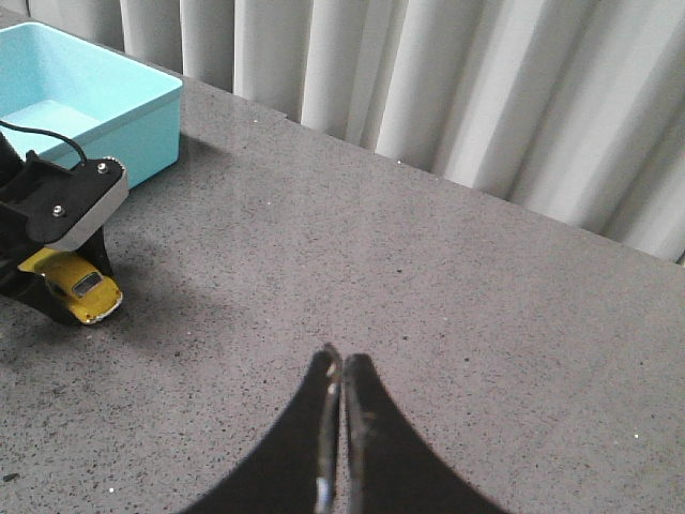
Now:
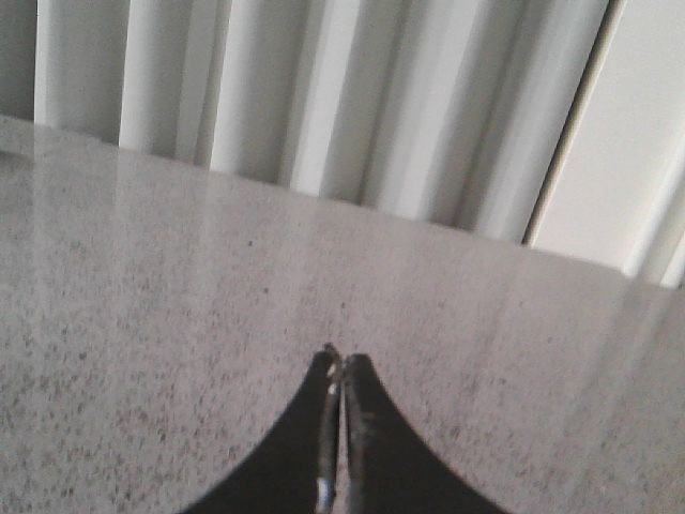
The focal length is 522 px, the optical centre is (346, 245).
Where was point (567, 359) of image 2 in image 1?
[659, 444]
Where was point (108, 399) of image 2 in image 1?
hidden
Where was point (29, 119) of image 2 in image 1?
[230, 91]
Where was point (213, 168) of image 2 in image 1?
[378, 152]
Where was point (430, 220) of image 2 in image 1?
[582, 226]
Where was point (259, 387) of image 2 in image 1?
hidden
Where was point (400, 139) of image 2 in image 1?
[563, 146]
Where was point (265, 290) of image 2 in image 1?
[402, 337]
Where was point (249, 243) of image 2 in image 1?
[397, 272]
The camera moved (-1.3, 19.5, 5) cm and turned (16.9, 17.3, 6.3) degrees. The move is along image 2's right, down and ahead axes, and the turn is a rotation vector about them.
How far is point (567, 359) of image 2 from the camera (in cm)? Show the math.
Same point in image 1: (659, 444)
Lens distortion: small
With the camera's turn undone = (659, 444) rotated by (-16.9, -17.3, -6.3) degrees = (530, 574)
Shift in y = 574 - 359 = 215 px
Pixels from centre = 574 - 245 = 329 px
Depth = (focal length · move down - pixels from centre · move ahead) / shift = (522 · 19.5 - 329 · 5) / 215 = (10179 - 1645) / 215 = 8534 / 215 = 39.7 cm
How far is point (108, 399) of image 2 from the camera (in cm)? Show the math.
Same point in image 1: hidden, so can't triangulate
Estimated depth ≈ 25.5 cm
